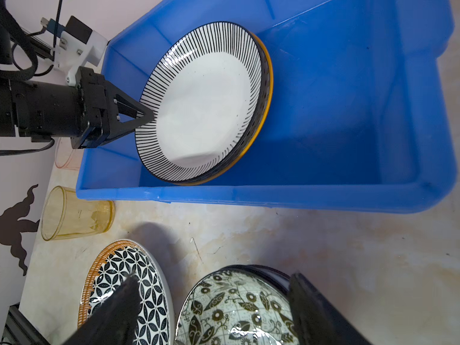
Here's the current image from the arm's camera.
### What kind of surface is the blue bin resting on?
A pale, mottled surface

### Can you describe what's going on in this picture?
A black robotic gripper is holding a round dish with a striped rim at a blue plastic bin. Other patterned dishes and an amber-tinted glass sit on a pale, mottled surface nearby. Dark, blurry gripper fingers show at the bottom edge.

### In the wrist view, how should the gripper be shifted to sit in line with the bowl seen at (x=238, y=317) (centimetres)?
The alignment correction needed for the bowl seen at (x=238, y=317) in the gripper's frame is 2.3 centimetres to the right and 9.6 centimetres down.

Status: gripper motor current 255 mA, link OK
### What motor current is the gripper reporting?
255 mA

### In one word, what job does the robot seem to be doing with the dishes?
Sorting

